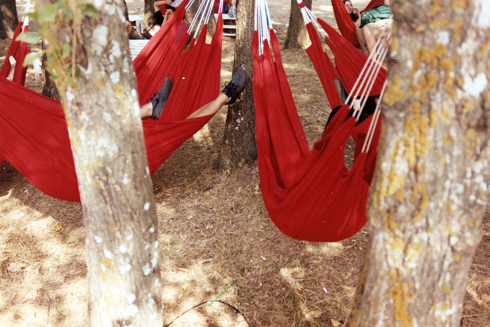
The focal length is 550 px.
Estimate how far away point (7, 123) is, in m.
3.15
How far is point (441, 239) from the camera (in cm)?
198.6
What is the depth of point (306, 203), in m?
2.76
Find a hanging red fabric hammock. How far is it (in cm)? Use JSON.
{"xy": [301, 169], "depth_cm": 274.9}
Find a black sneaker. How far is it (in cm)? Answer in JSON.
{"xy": [161, 98], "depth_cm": 354.7}
